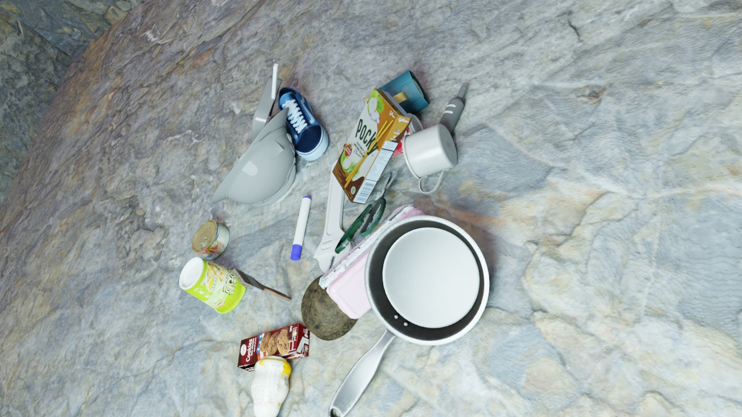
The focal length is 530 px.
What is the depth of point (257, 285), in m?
0.954
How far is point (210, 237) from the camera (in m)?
1.216
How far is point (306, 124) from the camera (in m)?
1.180
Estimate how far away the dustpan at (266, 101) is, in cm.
124.3
